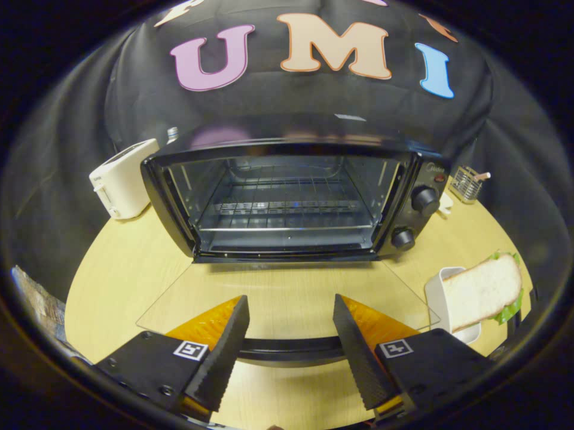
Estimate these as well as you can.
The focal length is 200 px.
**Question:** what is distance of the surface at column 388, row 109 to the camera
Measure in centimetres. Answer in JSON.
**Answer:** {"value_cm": 49.4}

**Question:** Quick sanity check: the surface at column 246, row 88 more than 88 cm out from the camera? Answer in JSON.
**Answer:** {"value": false}

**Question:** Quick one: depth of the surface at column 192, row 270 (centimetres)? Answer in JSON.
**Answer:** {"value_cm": 27.5}

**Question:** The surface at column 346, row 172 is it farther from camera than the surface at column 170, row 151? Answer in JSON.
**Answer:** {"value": true}

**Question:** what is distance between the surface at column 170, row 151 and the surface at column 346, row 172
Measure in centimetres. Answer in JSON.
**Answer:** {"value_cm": 31.0}

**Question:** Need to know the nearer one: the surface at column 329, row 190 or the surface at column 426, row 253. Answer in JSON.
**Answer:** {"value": "surface at column 426, row 253"}

